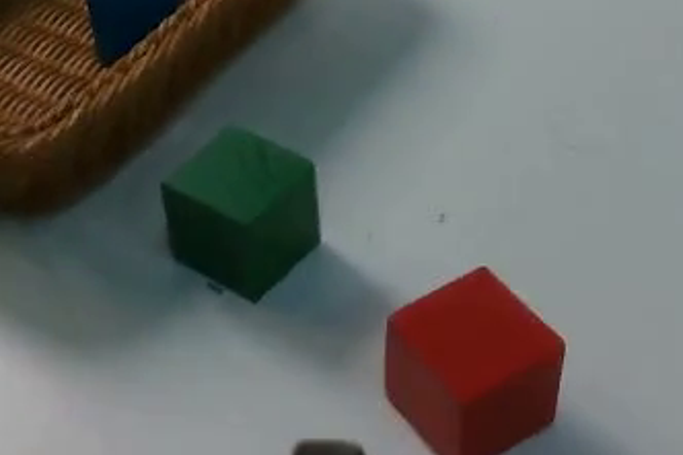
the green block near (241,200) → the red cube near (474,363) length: 127 mm
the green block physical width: 72 mm
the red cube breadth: 66 mm
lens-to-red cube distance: 460 mm
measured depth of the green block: 530 mm
